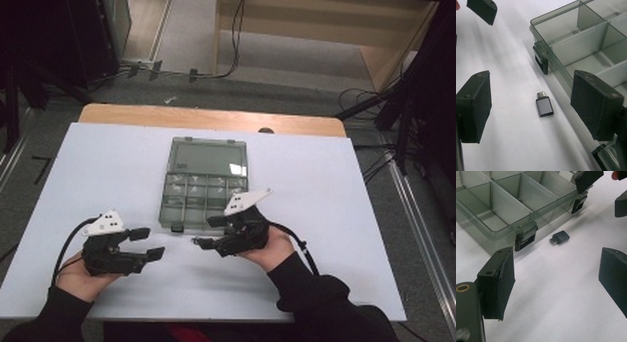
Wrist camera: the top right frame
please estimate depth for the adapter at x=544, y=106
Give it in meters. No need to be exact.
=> 0.16 meters
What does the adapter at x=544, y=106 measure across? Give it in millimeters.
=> 14 millimeters
